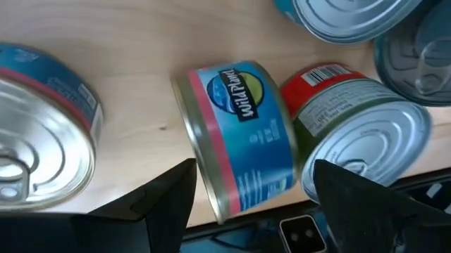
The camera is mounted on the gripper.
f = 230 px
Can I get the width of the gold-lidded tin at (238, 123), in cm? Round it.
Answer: approximately 4 cm
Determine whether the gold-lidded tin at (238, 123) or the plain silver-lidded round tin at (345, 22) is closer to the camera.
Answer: the gold-lidded tin
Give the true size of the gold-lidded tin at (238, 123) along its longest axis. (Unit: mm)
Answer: approximately 68 mm
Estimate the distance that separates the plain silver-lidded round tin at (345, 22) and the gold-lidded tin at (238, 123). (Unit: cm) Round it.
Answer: approximately 8 cm
